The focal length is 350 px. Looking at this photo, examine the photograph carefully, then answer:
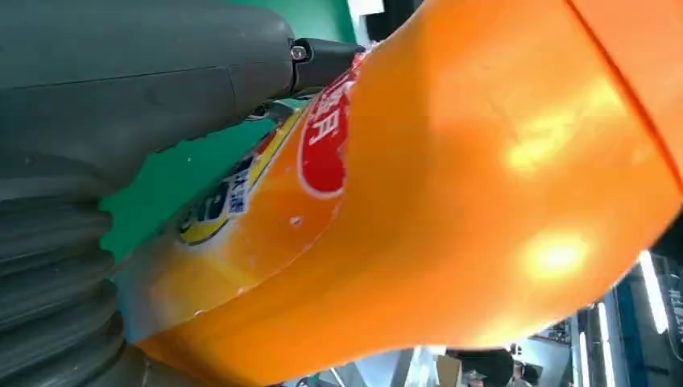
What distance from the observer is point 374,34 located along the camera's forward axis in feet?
2.585

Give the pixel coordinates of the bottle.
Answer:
(451,185)
